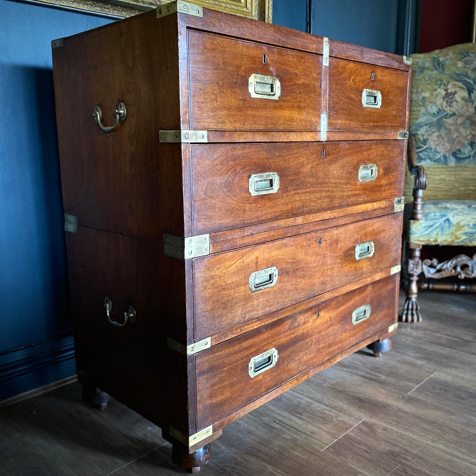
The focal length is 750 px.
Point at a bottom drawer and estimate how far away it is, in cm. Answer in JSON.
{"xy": [288, 347], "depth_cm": 211.1}
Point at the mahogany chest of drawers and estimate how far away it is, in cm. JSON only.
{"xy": [225, 211], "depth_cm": 185.4}
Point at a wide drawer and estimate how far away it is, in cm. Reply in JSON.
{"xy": [289, 180], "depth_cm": 200.6}
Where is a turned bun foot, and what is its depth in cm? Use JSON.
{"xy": [190, 458], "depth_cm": 191.1}
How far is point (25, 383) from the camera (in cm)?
224.4
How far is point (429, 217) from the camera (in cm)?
284.8
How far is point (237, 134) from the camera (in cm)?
184.4
